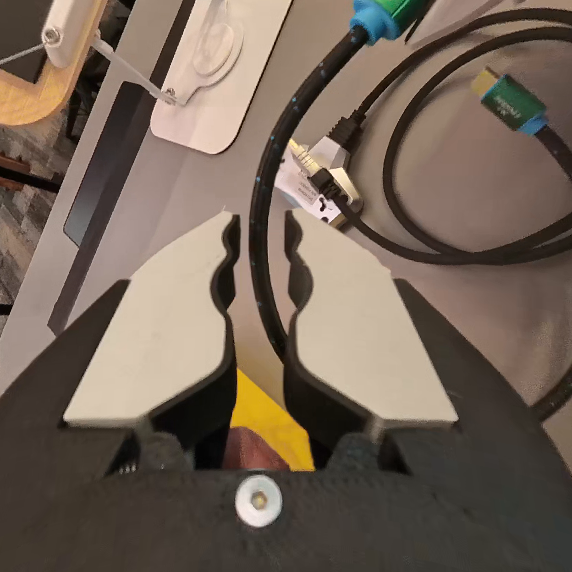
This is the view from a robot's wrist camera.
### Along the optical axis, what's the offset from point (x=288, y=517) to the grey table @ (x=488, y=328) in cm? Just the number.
19.2

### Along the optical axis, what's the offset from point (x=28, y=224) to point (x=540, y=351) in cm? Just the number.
-199.1

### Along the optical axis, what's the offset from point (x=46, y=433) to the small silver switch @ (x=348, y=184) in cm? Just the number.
22.3

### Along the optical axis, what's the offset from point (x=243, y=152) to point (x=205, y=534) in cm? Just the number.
-31.9

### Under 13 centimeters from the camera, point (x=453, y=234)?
no

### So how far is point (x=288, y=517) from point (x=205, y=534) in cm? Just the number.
1.1

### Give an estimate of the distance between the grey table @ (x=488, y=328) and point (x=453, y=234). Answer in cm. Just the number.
6.4

